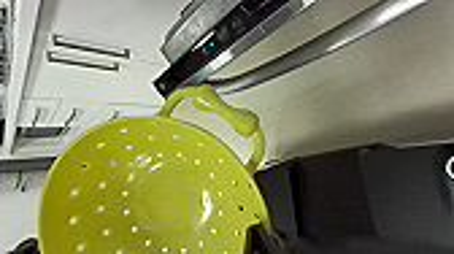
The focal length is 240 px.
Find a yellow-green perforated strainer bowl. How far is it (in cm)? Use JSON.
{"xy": [152, 193], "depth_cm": 17.3}
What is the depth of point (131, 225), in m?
0.165
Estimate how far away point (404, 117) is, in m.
0.731
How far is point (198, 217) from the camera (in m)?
0.172
